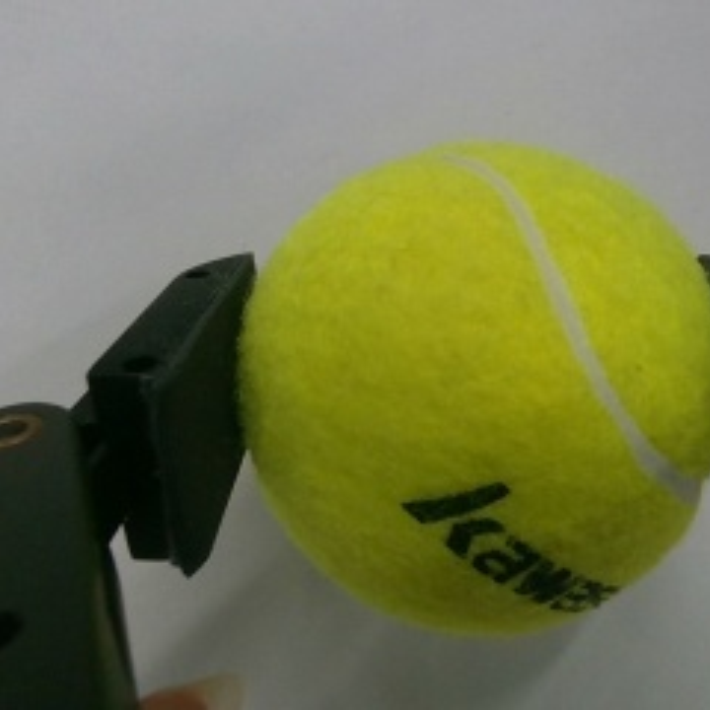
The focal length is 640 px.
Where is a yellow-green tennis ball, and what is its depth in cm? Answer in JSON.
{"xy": [486, 350], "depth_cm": 7.2}
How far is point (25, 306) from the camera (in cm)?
13.4
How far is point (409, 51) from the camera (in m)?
0.177
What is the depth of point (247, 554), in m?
0.121
